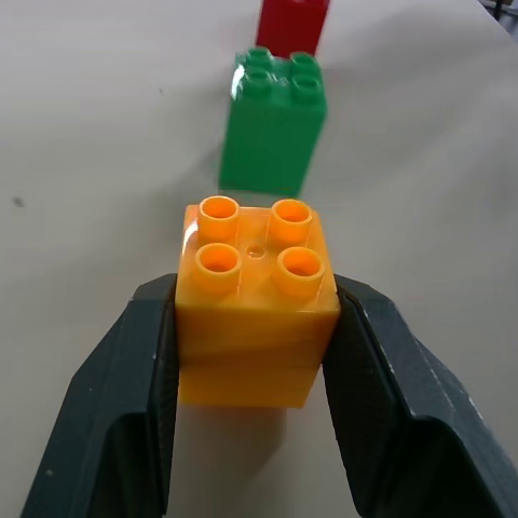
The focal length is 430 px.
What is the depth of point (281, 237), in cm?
9.4
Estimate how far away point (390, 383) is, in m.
0.063
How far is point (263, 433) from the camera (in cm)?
9.8
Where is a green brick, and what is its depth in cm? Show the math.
Location: (278, 94)
Edge pixels: (267, 191), (283, 60)
Span in pixels = √((283 - 267)² + (191 - 60)²) = 132 px
Actual span ≈ 5.0 cm
Distance from the camera = focal length · actual span / span in pixels = 430 · 5.0 / 132 = 16.3 cm
